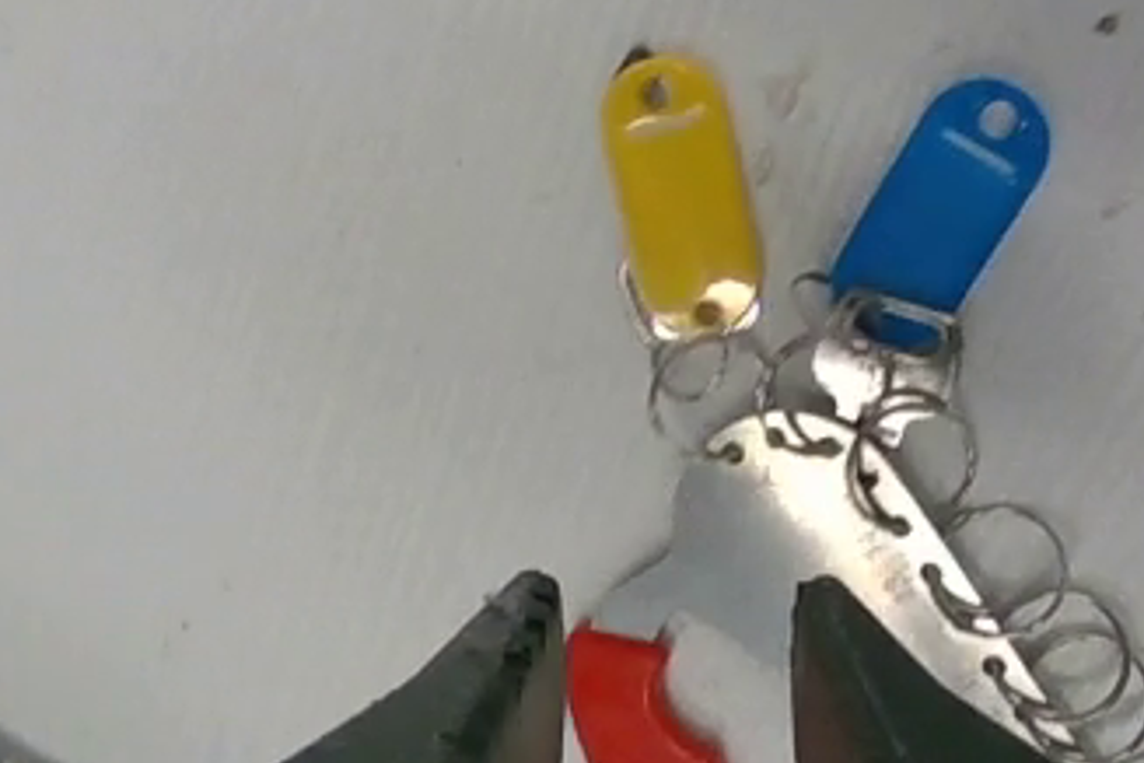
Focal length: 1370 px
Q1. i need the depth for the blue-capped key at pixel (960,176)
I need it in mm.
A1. About 226 millimetres.

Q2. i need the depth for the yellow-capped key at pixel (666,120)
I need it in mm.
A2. About 239 millimetres.

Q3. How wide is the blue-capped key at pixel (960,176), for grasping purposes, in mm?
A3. About 22 millimetres.

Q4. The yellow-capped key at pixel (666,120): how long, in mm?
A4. About 49 millimetres.

